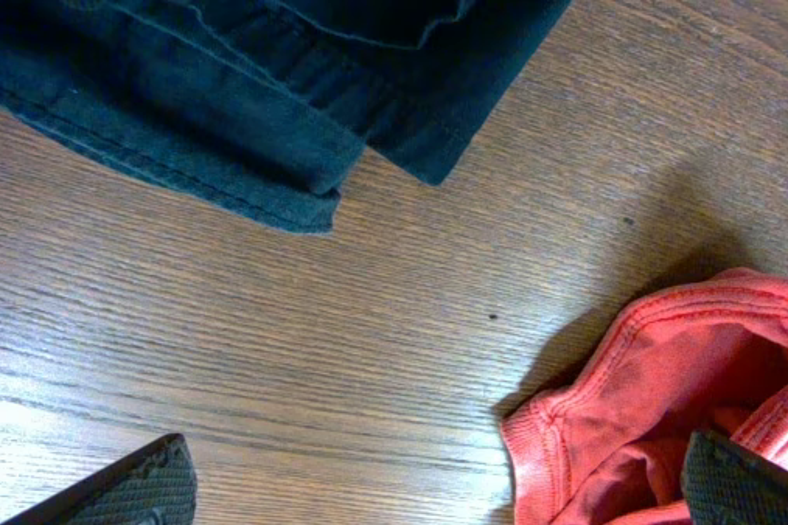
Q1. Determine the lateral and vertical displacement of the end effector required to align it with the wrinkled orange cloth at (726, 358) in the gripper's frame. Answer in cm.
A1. right 10.0 / down 3.0

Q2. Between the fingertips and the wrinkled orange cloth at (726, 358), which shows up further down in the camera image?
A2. the fingertips

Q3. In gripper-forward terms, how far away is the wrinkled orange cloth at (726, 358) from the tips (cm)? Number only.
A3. 7.6

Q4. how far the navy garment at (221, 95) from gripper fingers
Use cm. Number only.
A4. 8.3

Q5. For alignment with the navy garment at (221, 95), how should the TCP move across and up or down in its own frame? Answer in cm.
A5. left 4.3 / up 6.1

